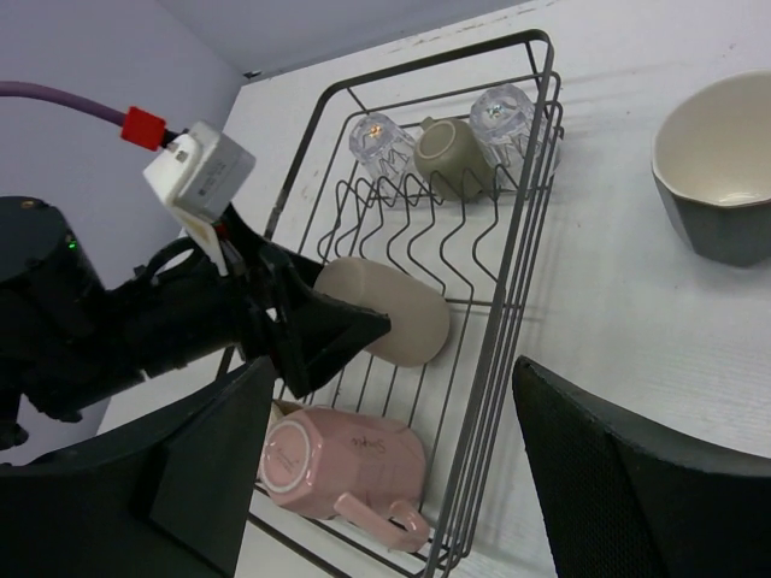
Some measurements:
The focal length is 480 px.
> Suppose the picture is drawn on a screen starting at its top row. Which shows up first, the beige cup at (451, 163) or the pink mug?
The beige cup
> To come at the pink mug from its side facing away from the gripper, should you approach it from its left or right, in the camera's view?
Left
> If a scanner bar swept this photo starting at its right side, which would it pass over later, the pink mug or the beige cup?
The pink mug
